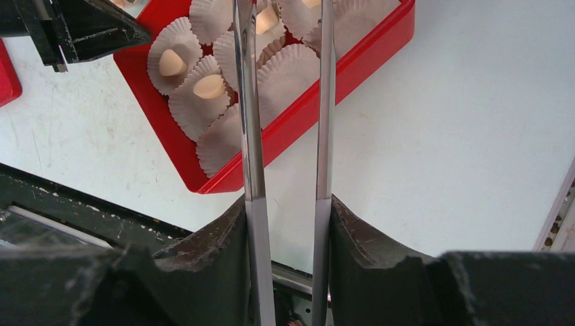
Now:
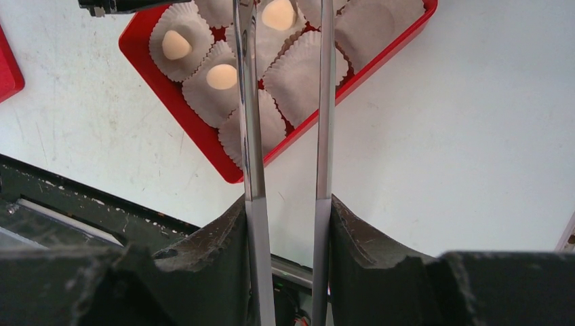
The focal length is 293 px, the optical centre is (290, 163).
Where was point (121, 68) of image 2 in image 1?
[121, 78]
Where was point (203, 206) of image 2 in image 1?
[199, 212]
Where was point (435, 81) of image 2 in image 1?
[420, 93]
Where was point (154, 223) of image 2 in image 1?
[150, 229]
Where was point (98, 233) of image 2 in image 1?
[92, 240]
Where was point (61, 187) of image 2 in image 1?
[55, 194]
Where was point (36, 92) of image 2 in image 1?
[33, 99]
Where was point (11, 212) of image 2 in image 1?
[1, 219]
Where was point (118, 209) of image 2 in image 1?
[113, 215]
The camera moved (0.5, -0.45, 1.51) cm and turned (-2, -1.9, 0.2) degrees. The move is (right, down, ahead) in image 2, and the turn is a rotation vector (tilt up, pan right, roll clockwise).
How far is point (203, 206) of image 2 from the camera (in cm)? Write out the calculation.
In image 1: (199, 212)
Lens distortion: small
With the camera's turn undone = (199, 212) rotated by (2, 1.9, -0.2) degrees = (210, 201)
Parallax in x = 210 - 203 = 7 px, too small to triangulate
Depth: about 39.1 cm
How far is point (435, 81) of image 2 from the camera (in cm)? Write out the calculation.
In image 1: (420, 93)
Lens distortion: small
With the camera's turn undone = (420, 93) rotated by (2, 1.9, -0.2) degrees = (433, 80)
Parallax in x = 433 - 435 = -2 px, too small to triangulate
Depth: about 28.5 cm
